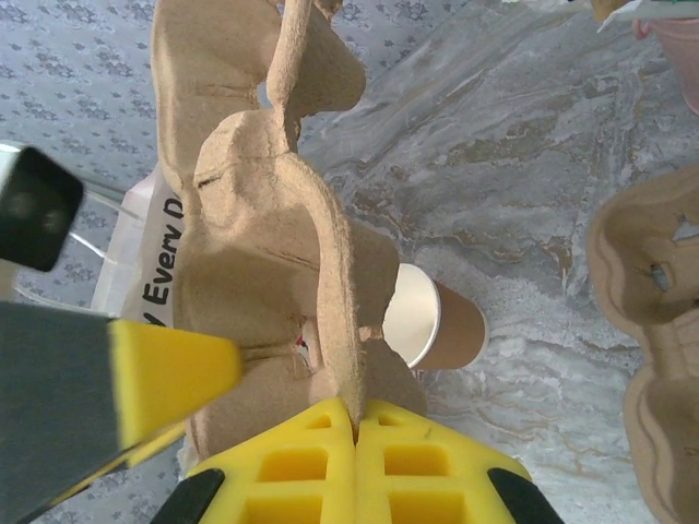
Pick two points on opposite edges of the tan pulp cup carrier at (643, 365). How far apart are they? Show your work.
True span ≈ 18.5 cm
Opposite edges: (643, 183), (643, 493)
Span in pixels = 493 - 183 = 310 px
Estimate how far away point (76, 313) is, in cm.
11.8
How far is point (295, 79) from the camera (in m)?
0.107
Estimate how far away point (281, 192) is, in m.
0.116
